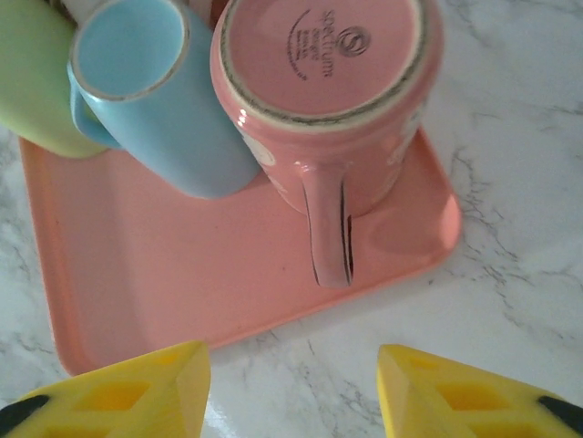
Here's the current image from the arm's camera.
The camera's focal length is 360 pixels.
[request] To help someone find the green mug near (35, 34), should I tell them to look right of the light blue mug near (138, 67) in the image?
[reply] no
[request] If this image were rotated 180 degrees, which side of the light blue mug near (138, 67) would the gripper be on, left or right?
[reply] left
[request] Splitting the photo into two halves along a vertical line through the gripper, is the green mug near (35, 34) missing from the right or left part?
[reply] right
